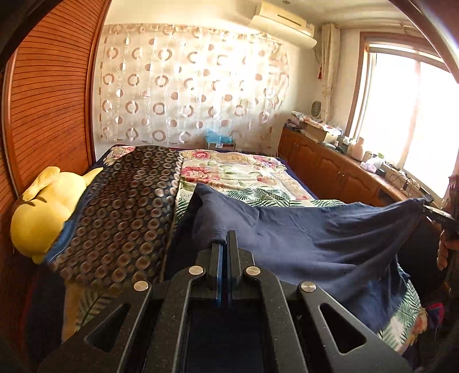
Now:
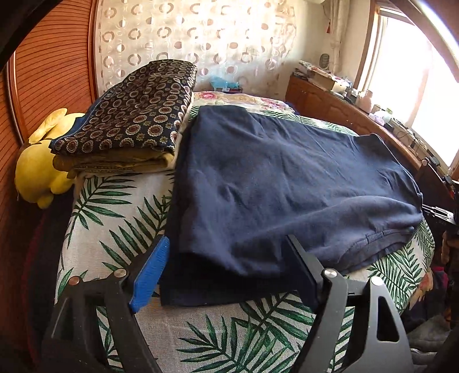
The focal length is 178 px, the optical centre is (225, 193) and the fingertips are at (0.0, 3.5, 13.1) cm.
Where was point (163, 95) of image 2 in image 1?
[145, 217]
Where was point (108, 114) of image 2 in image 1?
[94, 228]
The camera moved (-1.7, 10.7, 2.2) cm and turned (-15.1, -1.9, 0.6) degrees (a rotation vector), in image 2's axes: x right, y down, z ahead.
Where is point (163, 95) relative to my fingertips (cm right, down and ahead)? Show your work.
Match in image 1: (145, 217)
Lens distortion: too large to triangulate
Depth by eye ≈ 20.3 cm
Right of the camera ≈ -8.3 cm
Down from the camera ≈ -13.2 cm
Offset = (right, down, depth) - fingertips = (-8.3, -13.2, 20.3) - (0.0, 3.5, 13.1) = (-8.3, -16.7, 7.2) cm
Between the fingers? no
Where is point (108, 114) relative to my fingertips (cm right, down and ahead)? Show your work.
Match in image 1: (94, 228)
Lens distortion: too large to triangulate
Depth by eye ≈ 19.1 cm
Right of the camera ≈ -16.3 cm
Down from the camera ≈ -11.0 cm
Offset = (right, down, depth) - fingertips = (-16.3, -11.0, 19.1) - (0.0, 3.5, 13.1) = (-16.3, -14.5, 6.0) cm
Between the fingers? no
